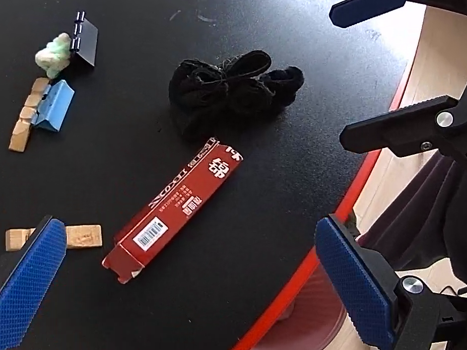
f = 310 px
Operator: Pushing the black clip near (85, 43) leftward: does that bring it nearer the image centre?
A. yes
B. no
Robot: B.
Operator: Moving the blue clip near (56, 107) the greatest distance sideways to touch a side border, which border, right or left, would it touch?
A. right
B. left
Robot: A.
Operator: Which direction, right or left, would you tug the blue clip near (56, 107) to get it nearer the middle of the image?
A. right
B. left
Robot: A.
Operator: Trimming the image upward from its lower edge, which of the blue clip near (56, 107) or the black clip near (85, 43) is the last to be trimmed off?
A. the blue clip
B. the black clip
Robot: B.
